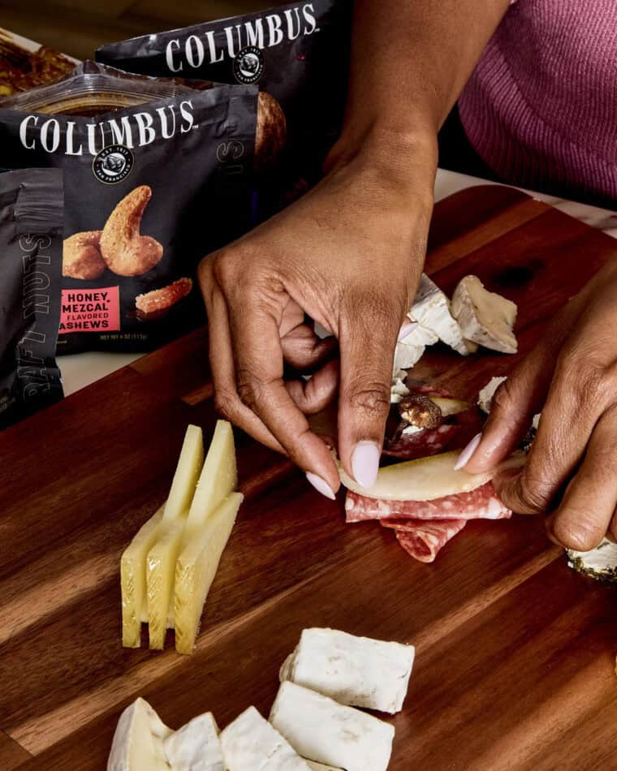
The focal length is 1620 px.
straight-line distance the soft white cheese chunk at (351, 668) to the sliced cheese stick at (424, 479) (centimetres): 10.0
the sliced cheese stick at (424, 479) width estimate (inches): 0.7
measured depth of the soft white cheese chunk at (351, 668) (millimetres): 644
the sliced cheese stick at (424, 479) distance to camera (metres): 0.706
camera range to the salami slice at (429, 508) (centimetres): 71.2
